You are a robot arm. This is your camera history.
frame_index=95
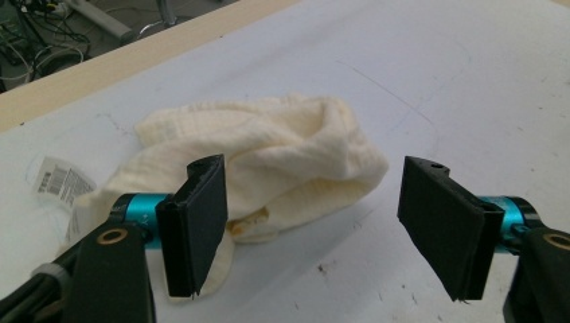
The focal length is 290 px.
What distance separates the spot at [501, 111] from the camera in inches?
10.8 in
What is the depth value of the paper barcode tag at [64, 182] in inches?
7.9 in
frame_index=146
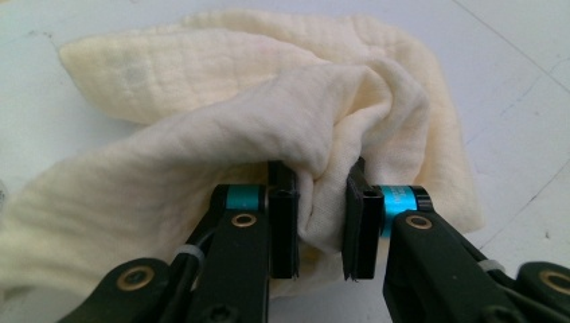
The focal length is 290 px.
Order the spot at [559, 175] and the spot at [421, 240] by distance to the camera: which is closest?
the spot at [421, 240]
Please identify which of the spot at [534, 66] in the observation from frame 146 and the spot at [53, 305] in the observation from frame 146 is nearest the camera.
the spot at [53, 305] in the observation from frame 146
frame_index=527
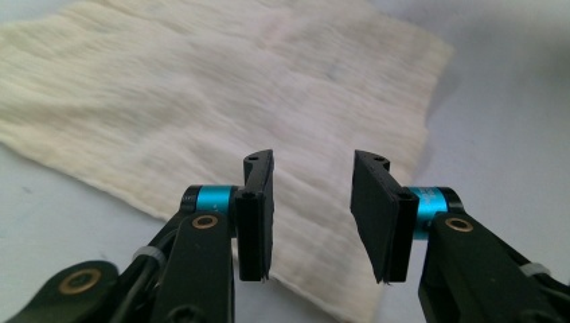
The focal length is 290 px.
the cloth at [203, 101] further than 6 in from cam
yes
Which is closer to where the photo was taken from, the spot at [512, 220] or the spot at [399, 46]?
the spot at [512, 220]
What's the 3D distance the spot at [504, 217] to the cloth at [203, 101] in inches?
7.8 in
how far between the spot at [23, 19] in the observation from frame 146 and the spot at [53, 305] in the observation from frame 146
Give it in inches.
6.1 in
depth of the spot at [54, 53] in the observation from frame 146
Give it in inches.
5.8 in
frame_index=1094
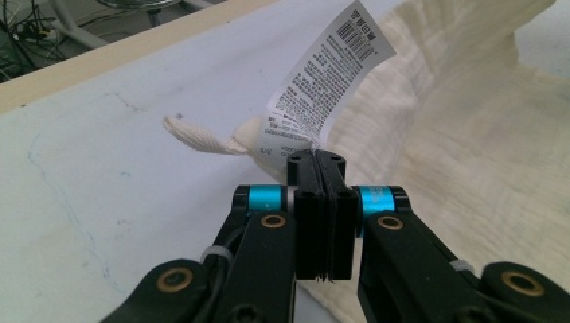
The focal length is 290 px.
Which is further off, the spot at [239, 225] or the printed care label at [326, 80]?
the printed care label at [326, 80]
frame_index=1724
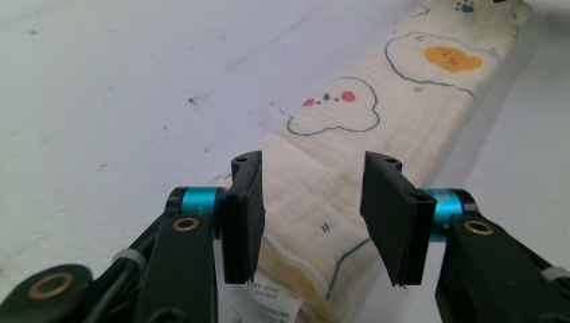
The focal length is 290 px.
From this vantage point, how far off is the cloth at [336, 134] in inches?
5.8 in
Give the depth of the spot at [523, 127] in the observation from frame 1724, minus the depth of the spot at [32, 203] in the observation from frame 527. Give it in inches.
2.1 in
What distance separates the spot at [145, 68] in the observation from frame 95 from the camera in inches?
11.5 in
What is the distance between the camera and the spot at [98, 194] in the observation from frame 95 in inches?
5.3 in
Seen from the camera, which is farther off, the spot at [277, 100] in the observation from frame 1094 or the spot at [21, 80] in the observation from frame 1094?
the spot at [21, 80] in the observation from frame 1094
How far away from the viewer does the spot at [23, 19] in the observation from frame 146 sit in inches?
6.1 in
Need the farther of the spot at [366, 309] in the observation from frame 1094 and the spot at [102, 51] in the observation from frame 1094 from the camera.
the spot at [102, 51] in the observation from frame 1094
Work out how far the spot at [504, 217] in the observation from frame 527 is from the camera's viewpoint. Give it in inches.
6.6 in
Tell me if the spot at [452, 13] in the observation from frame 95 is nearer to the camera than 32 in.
yes
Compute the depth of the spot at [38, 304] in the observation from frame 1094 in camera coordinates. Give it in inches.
5.5 in
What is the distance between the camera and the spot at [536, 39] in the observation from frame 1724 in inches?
10.4 in
